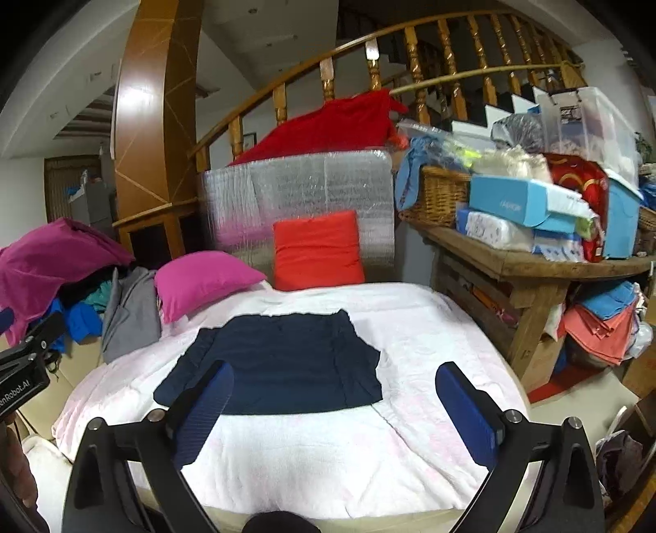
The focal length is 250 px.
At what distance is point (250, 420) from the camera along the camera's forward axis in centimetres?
44.4

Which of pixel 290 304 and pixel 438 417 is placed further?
pixel 290 304

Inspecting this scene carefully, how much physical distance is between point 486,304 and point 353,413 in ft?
3.152

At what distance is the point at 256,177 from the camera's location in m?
1.128

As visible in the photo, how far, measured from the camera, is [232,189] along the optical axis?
114.5 centimetres

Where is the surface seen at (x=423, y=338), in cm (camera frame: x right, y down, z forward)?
(25.2, 13.9, 65.9)

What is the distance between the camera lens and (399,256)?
4.384 feet

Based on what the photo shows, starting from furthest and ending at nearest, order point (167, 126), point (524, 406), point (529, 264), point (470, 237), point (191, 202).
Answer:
point (191, 202) > point (167, 126) > point (470, 237) > point (529, 264) > point (524, 406)

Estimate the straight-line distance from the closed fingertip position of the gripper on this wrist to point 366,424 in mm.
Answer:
371

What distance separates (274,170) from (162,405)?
1095 millimetres

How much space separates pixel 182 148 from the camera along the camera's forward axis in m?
1.019

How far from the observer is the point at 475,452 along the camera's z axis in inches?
2.65

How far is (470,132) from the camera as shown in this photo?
106.1 centimetres

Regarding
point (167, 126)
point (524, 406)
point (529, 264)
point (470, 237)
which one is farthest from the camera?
point (167, 126)

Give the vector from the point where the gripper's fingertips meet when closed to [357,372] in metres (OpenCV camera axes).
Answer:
(0.050, 0.133, 0.364)

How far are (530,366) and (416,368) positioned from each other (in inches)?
24.51

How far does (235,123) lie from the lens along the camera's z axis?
106.1 cm

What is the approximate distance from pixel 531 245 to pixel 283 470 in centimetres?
78.1

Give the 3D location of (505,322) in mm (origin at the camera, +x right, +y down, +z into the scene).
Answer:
(683, 134, 817)

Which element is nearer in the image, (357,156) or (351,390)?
(351,390)

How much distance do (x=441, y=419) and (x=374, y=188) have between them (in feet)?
3.426

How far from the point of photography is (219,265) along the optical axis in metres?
0.861

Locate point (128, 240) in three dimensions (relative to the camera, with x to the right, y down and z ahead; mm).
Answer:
(-1096, -263, 1010)

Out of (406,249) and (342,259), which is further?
(406,249)

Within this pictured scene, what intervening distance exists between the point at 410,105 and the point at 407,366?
1.368 meters

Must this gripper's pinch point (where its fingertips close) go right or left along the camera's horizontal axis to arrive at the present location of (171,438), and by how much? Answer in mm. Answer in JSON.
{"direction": "left", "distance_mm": 55}

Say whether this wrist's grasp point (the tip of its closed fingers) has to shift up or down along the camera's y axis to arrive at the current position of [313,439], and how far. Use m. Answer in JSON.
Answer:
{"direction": "down", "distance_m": 0.239}
